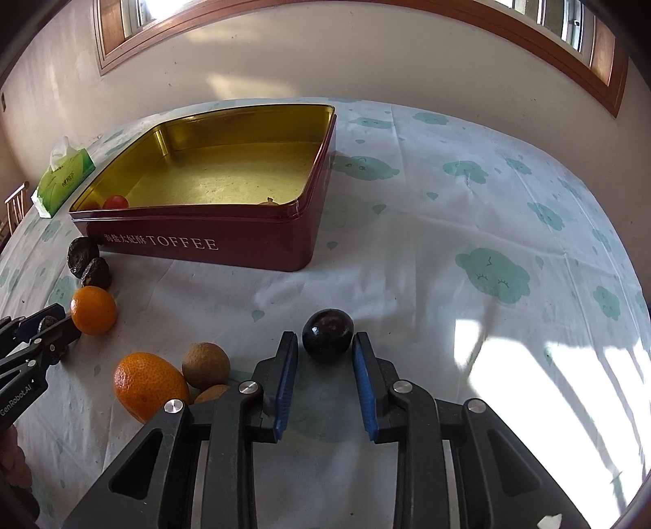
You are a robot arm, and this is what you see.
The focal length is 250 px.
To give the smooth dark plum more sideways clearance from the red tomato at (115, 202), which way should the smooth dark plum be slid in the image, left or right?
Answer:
right
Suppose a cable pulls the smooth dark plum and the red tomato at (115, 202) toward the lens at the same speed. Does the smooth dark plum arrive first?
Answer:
yes
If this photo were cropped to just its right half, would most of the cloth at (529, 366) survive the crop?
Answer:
yes
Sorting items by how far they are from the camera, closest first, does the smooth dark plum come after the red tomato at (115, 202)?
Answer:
no
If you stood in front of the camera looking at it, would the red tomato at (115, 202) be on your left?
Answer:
no
